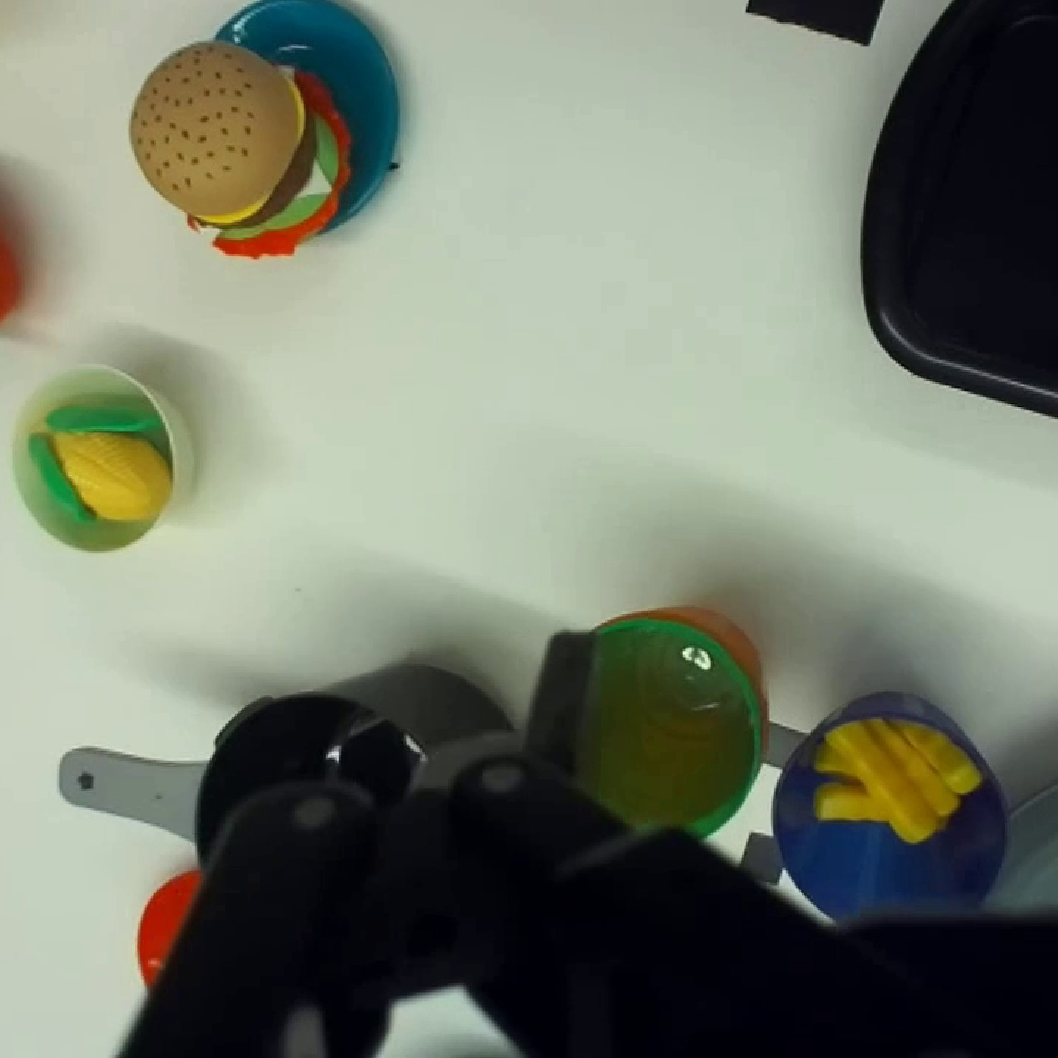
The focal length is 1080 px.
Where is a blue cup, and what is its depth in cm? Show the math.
Location: (857, 869)
Opposite edges: (773, 813), (1003, 795)
Size in the image = √((1003 - 773)² + (813 - 795)²) = 231 px
Physical size ≈ 8.4 cm
Depth = focal length × physical size / size in the image = 1080 × 8.4 / 231 = 39.3 cm
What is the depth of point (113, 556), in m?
0.503
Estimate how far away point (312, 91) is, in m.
0.432
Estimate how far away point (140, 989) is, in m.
0.539
